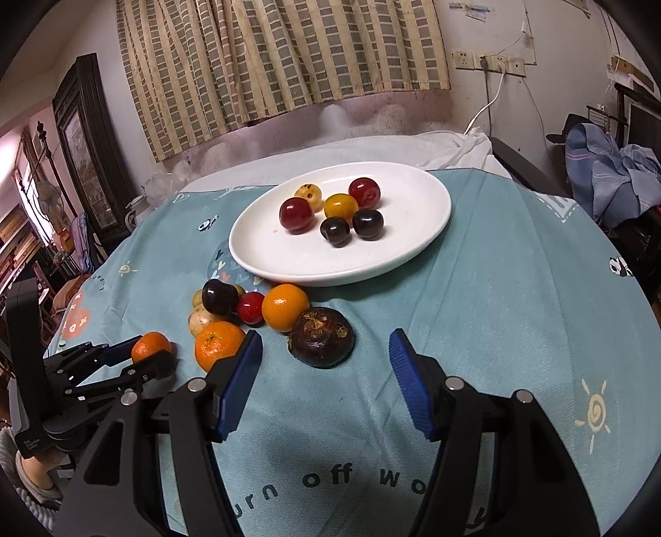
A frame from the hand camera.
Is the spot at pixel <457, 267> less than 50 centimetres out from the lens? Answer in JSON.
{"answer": true}

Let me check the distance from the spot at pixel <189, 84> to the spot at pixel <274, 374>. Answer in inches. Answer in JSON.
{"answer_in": 52.5}

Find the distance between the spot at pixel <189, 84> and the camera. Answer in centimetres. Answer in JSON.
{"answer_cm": 84.2}

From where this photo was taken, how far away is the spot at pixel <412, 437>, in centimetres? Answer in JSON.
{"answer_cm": 11.5}

